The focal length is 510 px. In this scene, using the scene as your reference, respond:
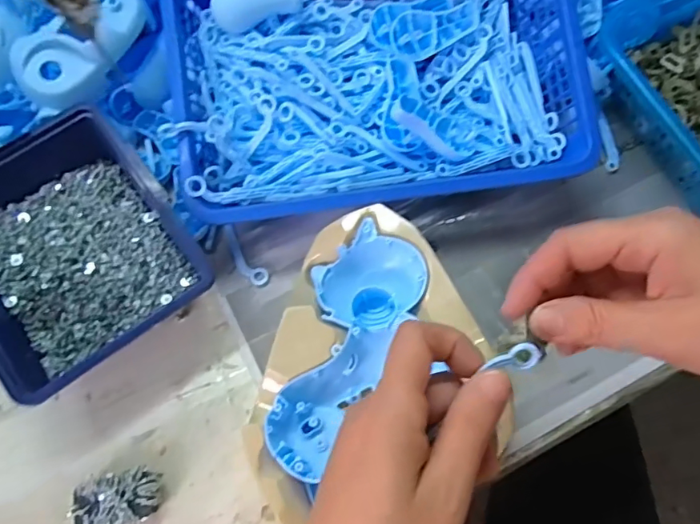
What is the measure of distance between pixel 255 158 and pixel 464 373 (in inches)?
9.24

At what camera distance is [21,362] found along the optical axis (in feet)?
1.069

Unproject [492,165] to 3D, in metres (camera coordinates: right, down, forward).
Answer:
(0.109, -0.073, 0.392)

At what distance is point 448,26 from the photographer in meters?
0.402

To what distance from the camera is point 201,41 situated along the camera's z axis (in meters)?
0.399

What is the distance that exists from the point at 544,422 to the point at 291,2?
0.358 meters

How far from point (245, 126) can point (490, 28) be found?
0.677 ft

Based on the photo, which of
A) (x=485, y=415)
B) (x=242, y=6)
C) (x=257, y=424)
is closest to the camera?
(x=485, y=415)

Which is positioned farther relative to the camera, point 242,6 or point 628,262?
point 242,6

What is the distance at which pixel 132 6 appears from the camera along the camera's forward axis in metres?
0.397

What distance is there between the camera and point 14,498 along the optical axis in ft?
1.101

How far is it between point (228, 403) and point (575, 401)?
0.236 meters

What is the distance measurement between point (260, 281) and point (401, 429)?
21.0cm

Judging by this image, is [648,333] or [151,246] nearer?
[648,333]

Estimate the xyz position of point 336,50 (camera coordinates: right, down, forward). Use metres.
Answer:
(-0.010, -0.169, 0.414)

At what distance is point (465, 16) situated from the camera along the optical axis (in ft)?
1.318

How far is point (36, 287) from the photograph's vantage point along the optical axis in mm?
361

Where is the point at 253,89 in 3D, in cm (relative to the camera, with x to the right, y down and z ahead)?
(-7.2, -12.8, 38.7)

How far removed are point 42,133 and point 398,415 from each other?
0.320 meters

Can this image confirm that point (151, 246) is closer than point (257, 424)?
No

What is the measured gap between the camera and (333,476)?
0.726 ft

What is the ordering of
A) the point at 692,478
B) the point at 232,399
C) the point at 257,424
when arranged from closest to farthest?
the point at 257,424 < the point at 232,399 < the point at 692,478

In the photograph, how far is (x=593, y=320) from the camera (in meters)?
0.223
